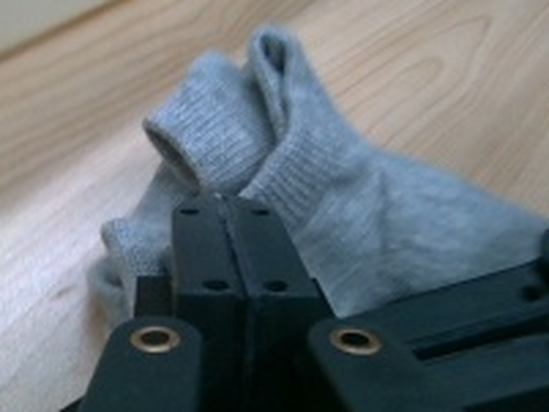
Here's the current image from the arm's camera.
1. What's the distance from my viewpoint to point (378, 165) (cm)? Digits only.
11
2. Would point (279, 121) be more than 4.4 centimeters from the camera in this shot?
Yes
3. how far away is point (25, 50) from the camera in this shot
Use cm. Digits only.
16
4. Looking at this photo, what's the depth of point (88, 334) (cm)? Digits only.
12
